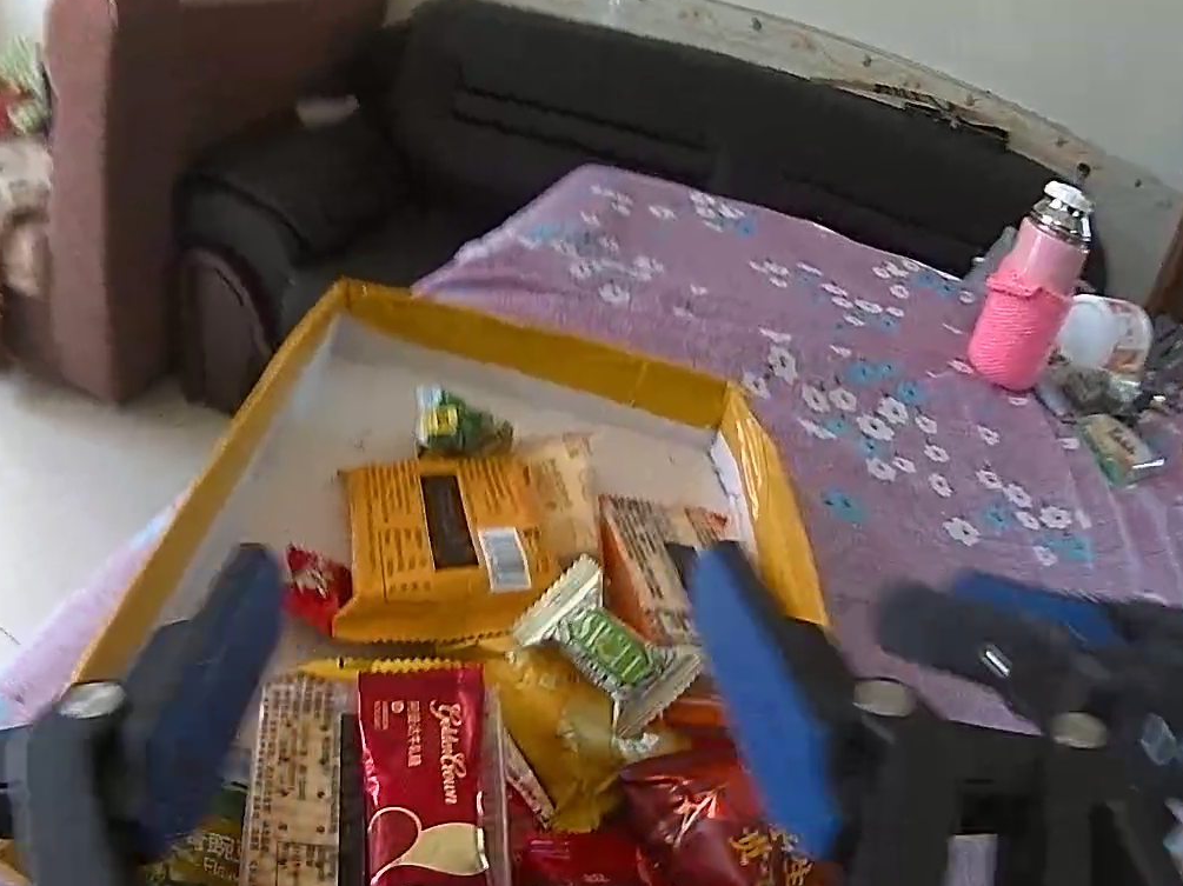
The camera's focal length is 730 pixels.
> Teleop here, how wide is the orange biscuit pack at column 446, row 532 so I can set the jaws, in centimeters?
6.7 cm wide.
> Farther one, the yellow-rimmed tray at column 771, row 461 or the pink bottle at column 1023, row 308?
The pink bottle, by depth.
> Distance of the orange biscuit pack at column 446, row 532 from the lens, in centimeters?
That's 24.8 cm.
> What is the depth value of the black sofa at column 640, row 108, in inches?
About 59.8 in from the camera.
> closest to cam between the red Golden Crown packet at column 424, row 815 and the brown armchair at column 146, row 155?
The red Golden Crown packet is nearer the lens.
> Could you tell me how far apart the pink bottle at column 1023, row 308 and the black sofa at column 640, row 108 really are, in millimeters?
Straight line: 1159 mm.
